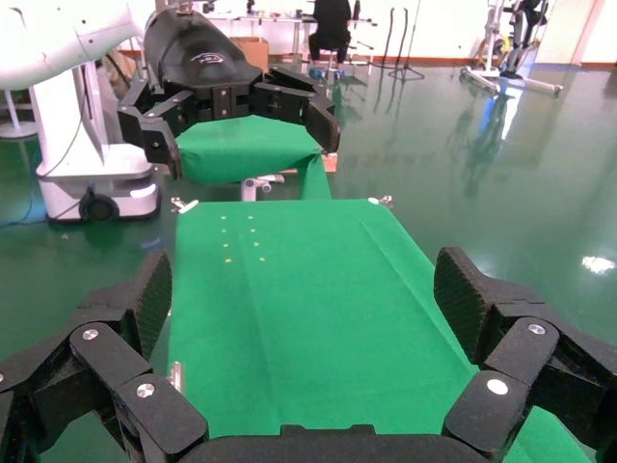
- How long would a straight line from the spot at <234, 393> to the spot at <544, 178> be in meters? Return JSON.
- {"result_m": 2.685}
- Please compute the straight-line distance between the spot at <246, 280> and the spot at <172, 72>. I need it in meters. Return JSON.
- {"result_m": 0.581}
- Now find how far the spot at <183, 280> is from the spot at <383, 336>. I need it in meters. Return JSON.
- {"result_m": 0.398}
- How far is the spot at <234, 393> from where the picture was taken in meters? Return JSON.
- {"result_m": 0.615}
